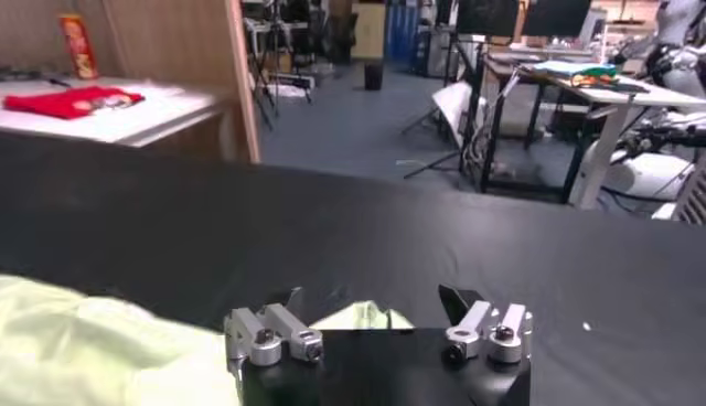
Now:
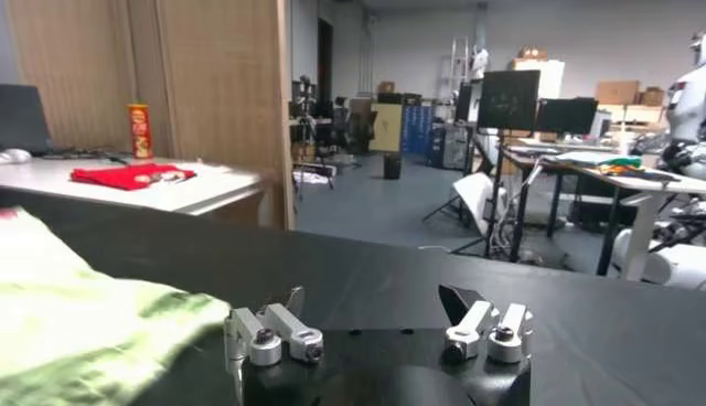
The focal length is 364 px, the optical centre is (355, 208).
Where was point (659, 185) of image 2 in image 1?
[625, 98]
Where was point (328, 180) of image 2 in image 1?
[305, 93]
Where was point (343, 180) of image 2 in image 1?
[322, 92]
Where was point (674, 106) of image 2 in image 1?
[666, 5]
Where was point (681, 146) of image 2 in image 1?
[664, 51]
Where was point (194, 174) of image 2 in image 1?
[142, 98]
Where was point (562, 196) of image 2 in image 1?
[542, 106]
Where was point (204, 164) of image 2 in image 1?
[153, 85]
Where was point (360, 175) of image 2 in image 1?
[339, 87]
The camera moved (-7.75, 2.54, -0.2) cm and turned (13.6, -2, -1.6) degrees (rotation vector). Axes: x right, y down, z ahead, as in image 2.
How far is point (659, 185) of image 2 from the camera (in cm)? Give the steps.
In image 1: (625, 98)
Lens distortion: small
Corrected for the turn = (625, 98) rotated by (-13.6, 2, 1.6) degrees = (636, 193)
Shift in x = 636 - 659 = -23 px
Pixels from centre = 636 - 355 = 281 px
Depth = (focal length × move right - pixels from centre × move ahead) / shift = (364 × (-7.75) - 281 × (-0.2)) / (-23) = (-2821 - (-56.2)) / (-23) = -2764.8 / (-23) = 120.2 cm
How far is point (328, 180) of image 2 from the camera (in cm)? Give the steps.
In image 1: (305, 93)
Lens distortion: small
Corrected for the turn = (305, 93) rotated by (-13.6, 2, 1.6) degrees = (322, 182)
Shift in x = 322 - 328 = -6 px, too small to triangulate
Depth ≈ 482.2 cm
